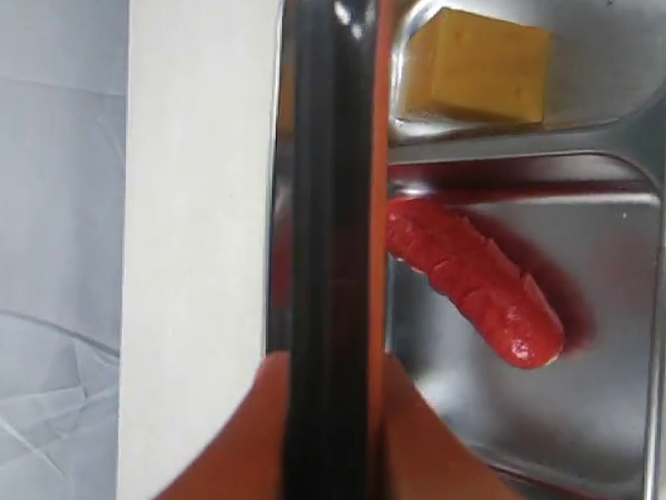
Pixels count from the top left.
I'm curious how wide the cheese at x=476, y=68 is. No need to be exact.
~3 centimetres
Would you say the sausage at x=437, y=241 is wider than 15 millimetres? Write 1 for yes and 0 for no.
1
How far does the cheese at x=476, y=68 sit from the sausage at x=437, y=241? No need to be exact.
~6 centimetres
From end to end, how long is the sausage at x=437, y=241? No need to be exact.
~9 centimetres
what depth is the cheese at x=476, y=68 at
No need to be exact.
~22 centimetres
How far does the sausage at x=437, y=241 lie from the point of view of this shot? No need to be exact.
~24 centimetres
